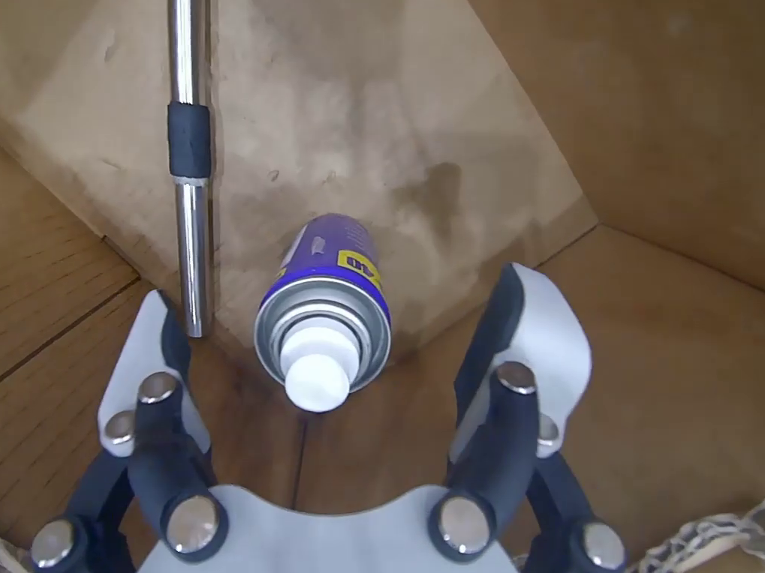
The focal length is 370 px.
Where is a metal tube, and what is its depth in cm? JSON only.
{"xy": [188, 90], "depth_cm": 16.3}
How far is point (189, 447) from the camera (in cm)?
7.0
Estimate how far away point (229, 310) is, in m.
0.22
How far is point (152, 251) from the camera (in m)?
0.21
